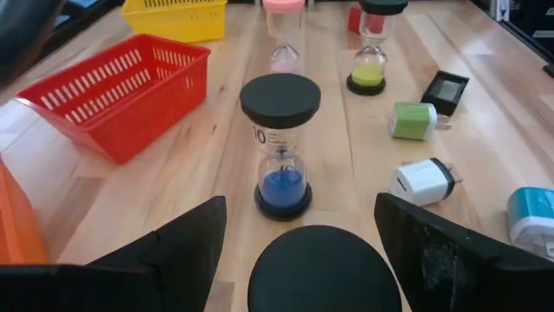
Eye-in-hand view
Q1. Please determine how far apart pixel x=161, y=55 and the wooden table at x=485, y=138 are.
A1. 36.3 centimetres

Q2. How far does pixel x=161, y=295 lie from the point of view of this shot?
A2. 5.9 centimetres

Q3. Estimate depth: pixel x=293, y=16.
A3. 28.5 centimetres

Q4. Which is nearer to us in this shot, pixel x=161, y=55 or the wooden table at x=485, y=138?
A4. the wooden table at x=485, y=138

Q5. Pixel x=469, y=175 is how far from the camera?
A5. 24.0 centimetres

